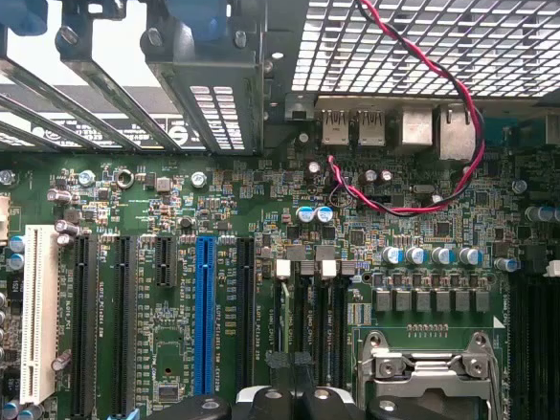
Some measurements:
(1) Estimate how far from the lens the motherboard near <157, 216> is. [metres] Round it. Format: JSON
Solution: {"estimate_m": 0.20}
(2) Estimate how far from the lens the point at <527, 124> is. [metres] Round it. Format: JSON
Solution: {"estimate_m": 0.20}
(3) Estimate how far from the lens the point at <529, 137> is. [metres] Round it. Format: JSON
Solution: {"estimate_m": 0.20}
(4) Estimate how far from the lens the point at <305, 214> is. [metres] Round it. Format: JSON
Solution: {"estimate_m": 0.19}
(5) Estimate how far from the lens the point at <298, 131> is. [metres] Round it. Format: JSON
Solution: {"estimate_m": 0.20}
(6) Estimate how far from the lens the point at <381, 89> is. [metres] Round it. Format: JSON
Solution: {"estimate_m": 0.16}
